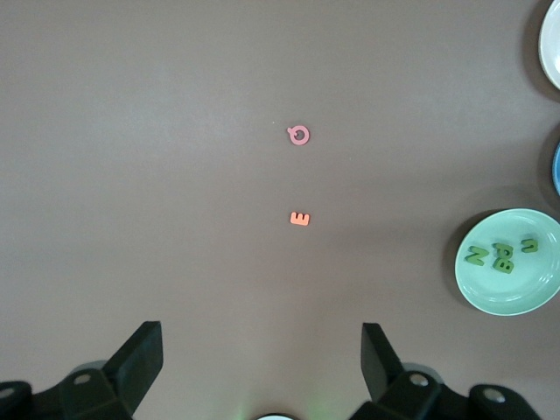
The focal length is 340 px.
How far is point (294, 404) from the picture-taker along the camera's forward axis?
0.698 meters

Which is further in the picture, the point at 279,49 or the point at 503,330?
the point at 503,330

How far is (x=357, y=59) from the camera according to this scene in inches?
21.94

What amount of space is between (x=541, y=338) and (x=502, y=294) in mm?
127

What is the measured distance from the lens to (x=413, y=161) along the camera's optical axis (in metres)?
0.588

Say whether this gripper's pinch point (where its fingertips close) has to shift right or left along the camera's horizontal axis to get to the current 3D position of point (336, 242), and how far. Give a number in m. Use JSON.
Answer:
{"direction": "right", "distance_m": 0.109}

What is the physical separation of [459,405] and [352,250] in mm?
531

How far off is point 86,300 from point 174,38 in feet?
1.714

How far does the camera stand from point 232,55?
56.4cm

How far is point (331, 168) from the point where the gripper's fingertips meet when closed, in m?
0.464

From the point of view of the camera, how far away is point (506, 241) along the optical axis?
0.605 metres

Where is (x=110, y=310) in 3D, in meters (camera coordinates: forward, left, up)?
(0.671, 0.343, -0.192)

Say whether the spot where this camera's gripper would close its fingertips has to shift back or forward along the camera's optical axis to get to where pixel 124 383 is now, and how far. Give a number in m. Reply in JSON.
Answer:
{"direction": "back", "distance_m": 0.047}

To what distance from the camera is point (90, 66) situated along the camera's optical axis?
1.891 ft

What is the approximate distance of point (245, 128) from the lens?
23.13 inches

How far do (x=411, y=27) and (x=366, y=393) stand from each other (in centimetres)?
68.3

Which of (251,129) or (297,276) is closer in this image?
(251,129)

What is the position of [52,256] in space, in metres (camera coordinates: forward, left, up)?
(0.652, 0.448, -0.084)

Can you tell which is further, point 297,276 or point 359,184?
point 297,276

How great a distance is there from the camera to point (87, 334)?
0.685 m

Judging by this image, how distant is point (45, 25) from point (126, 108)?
0.599ft

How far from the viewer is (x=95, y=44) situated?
1.865 ft

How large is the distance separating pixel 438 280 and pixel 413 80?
360 millimetres

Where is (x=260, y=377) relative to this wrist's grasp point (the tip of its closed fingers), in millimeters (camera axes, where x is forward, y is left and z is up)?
(524, 36, -272)

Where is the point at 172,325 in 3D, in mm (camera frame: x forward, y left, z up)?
(672, 219, -223)
